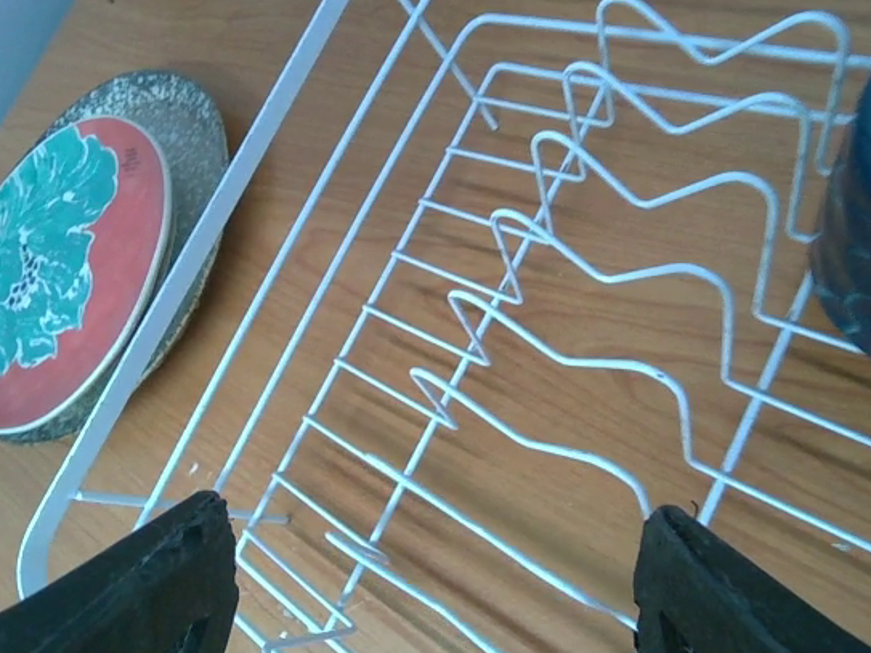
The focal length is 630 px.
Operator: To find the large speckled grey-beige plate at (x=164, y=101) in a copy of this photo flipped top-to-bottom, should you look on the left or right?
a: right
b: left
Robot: b
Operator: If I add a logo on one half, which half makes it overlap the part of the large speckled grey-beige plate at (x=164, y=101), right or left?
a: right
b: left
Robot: b
